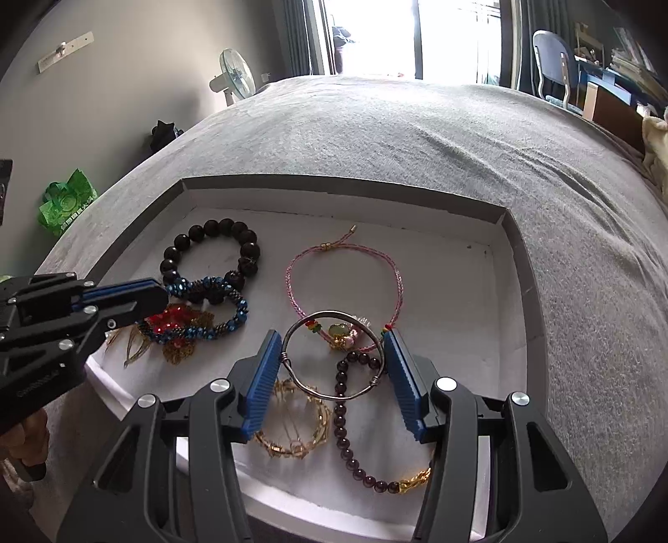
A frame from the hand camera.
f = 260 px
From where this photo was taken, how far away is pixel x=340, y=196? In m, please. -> 0.181 m
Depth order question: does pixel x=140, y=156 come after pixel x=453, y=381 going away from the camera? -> yes
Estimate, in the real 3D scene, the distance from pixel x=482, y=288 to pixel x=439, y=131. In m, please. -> 0.284 m
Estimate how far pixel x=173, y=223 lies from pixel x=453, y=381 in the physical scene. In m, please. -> 0.259 m
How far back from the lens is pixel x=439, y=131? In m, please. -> 0.310 m
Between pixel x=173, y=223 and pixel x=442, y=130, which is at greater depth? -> pixel x=442, y=130
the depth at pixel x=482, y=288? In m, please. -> 0.141 m
